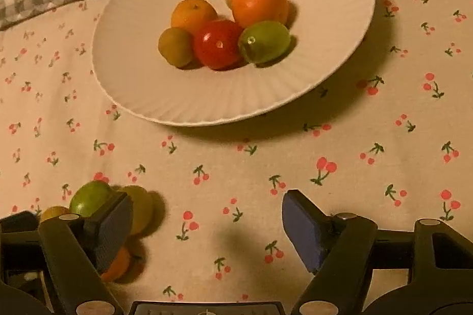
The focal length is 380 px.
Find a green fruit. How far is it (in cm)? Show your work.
Location: (263, 41)
Opposite edges: (239, 50), (289, 33)
Apparent size = sqrt((289 - 239)**2 + (50 - 33)**2) = 53 px
True size ~ 3.5 cm
Distance from the camera = focal length * true size / apparent size = 380 * 3.5 / 53 = 25.1 cm
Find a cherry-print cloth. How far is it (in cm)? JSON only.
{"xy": [469, 110], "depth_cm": 19.7}
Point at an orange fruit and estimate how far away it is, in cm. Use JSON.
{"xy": [192, 14], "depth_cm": 27.7}
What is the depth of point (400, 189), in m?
0.189
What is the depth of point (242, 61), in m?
0.264
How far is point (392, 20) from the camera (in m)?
0.255
